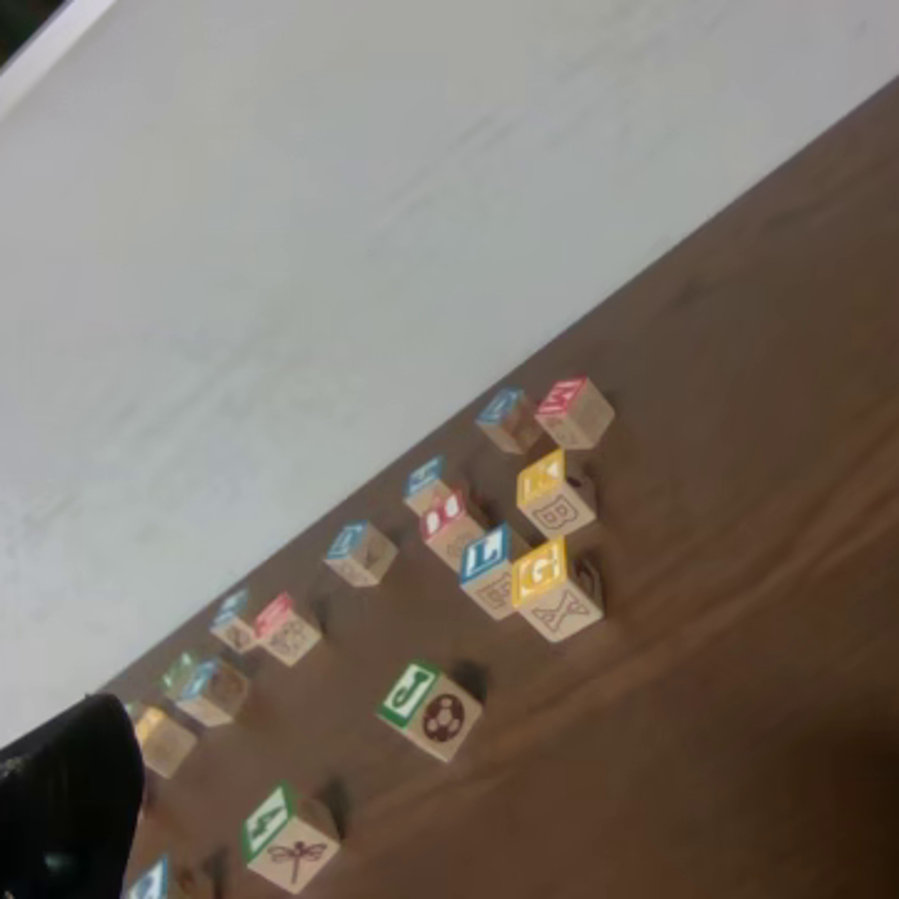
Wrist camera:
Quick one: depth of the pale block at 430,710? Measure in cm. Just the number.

36.1

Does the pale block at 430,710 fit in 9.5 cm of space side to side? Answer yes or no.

Yes.

